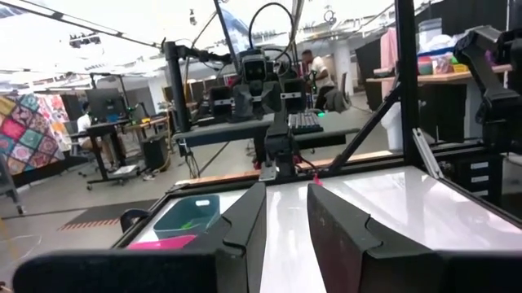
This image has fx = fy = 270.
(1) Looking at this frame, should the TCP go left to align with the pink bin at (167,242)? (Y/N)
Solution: Y
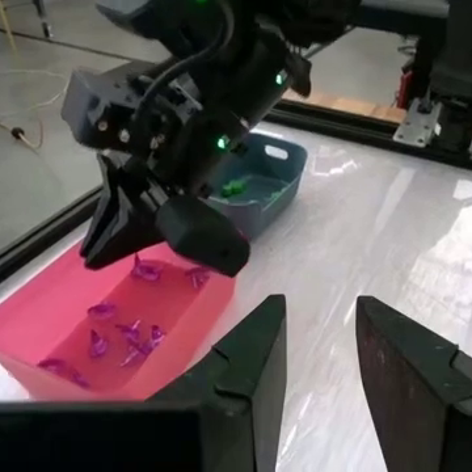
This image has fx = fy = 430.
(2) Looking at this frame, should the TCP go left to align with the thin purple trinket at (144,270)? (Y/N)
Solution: Y
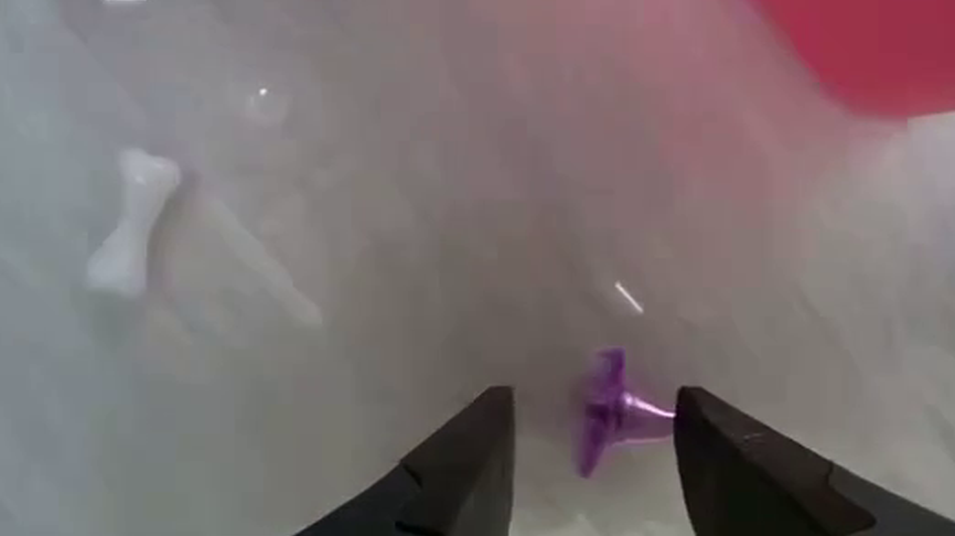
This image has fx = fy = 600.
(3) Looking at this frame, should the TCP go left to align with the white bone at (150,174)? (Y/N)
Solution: Y
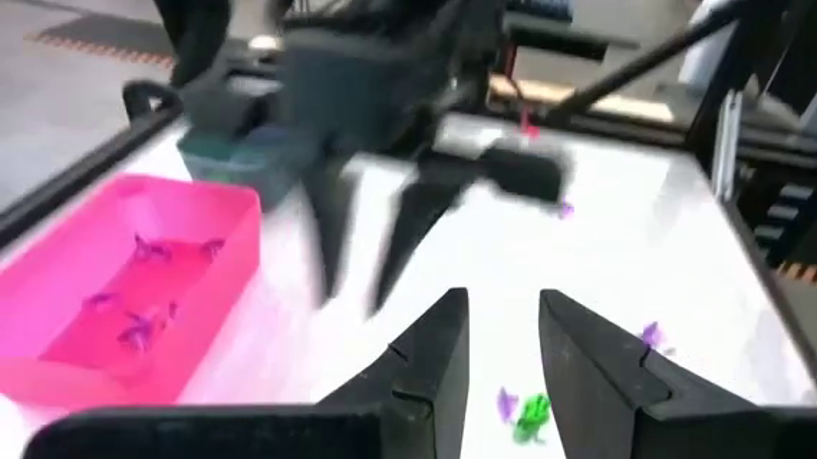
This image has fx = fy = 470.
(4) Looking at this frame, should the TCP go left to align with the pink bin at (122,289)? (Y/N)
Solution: Y
